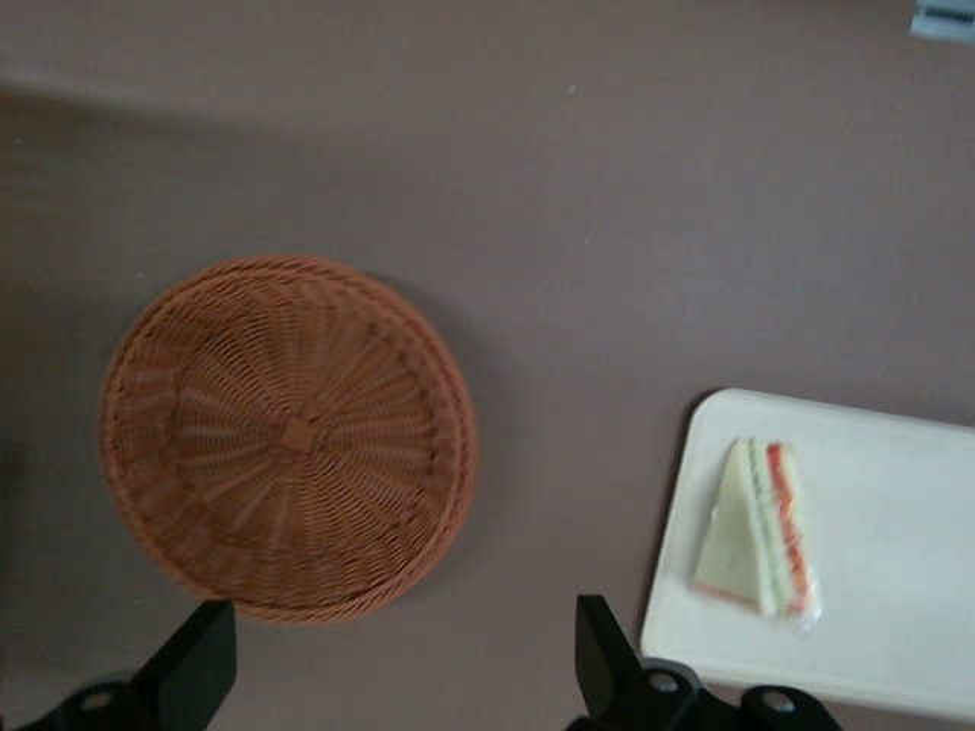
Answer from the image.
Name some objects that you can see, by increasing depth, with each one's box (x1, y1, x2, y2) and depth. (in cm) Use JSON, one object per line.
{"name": "brown wicker basket", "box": [101, 256, 477, 623], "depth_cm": 49.5}
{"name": "white rectangular tray", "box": [641, 390, 975, 719], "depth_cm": 52.3}

